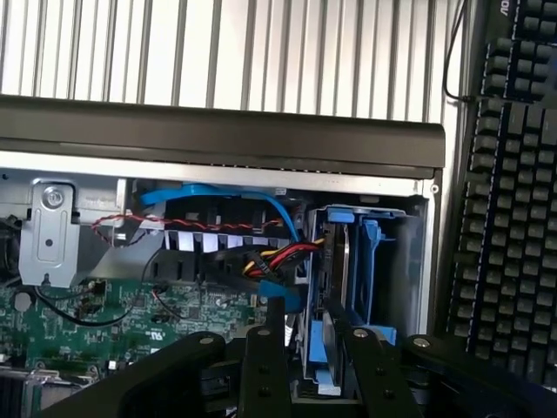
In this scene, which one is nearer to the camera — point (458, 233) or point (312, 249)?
point (312, 249)

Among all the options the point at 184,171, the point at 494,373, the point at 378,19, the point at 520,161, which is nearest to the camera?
the point at 494,373

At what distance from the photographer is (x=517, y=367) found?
343mm

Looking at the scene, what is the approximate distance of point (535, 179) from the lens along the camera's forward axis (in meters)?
0.347

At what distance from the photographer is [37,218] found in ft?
0.929

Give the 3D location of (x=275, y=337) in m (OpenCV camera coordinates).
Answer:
(-0.001, 0.037, 0.101)

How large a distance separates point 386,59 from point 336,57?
57 millimetres

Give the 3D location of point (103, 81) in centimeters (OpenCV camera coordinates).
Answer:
(-20.1, -15.1, 38.9)

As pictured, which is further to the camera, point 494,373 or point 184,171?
point 184,171

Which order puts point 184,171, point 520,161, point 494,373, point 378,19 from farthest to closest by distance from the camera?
point 378,19, point 520,161, point 184,171, point 494,373

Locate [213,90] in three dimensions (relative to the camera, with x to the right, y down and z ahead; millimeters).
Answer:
(-73, -139, 387)

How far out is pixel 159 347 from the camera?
36.2 cm

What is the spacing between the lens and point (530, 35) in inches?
13.93

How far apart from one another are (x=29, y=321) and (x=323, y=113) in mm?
394

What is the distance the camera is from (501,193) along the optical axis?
34.6cm

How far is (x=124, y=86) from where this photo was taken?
1.277ft

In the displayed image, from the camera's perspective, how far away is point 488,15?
0.362 m

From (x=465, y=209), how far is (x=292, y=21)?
280 millimetres

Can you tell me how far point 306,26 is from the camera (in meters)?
0.387

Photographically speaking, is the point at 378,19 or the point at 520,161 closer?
the point at 520,161

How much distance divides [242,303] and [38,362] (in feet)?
0.756

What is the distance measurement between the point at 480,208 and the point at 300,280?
0.676ft

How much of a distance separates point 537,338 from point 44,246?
47.2cm
